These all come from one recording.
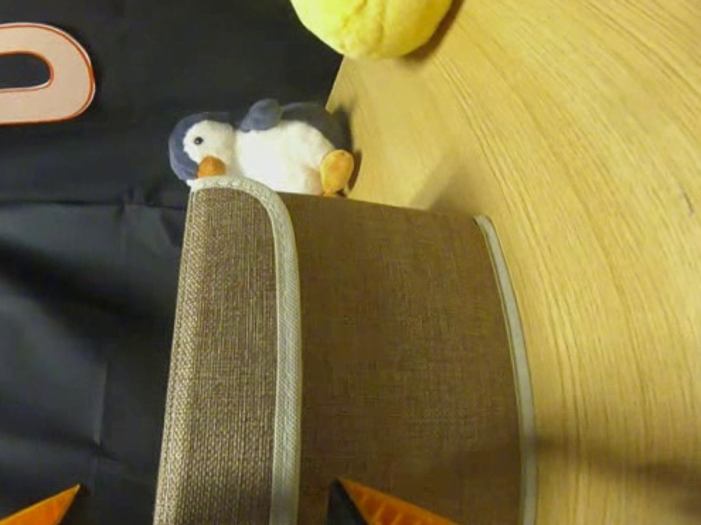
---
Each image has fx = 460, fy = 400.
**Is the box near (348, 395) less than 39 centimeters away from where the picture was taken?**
Yes.

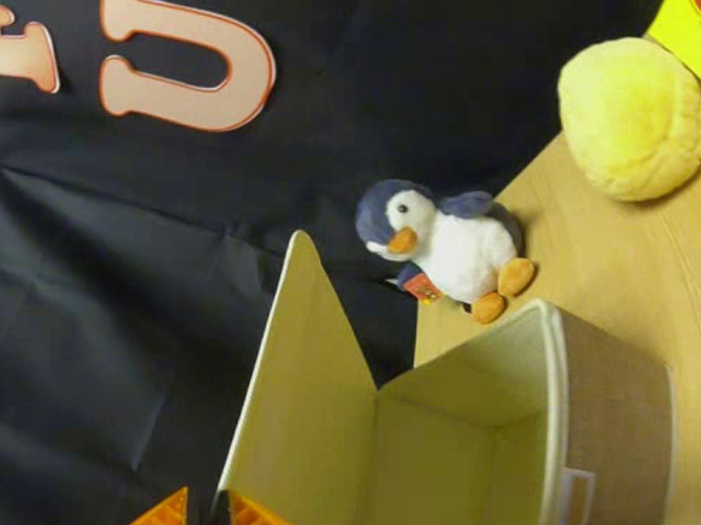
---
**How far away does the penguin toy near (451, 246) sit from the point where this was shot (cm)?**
54.2 centimeters, roughly.

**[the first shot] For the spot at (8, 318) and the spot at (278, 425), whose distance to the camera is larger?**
The more distant is the spot at (8, 318).

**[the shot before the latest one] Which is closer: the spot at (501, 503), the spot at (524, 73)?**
The spot at (501, 503) is in front.

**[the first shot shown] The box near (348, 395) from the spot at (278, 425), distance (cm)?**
It comes to 4.7 centimeters.

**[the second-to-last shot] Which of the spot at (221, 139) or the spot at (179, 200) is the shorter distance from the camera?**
Going with the spot at (221, 139).

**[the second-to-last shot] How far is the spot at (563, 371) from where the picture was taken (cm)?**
20.0 centimeters from the camera.

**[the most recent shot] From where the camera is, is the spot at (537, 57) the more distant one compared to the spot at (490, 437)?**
Yes.

